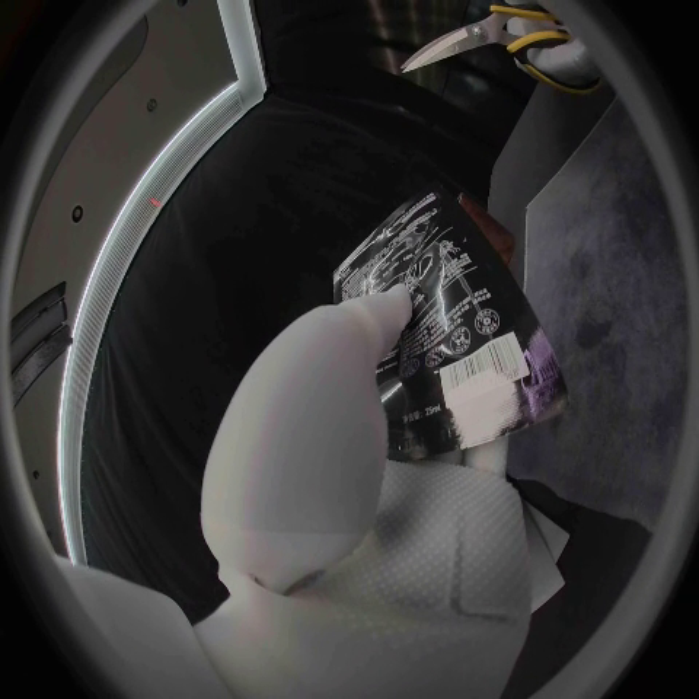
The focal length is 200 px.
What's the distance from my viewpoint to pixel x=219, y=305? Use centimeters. 69.0
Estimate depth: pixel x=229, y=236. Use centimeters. 74.3
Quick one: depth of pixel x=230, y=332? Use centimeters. 67.2
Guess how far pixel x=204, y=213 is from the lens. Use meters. 0.773
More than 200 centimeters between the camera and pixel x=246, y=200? No.
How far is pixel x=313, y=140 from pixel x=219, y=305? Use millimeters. 858
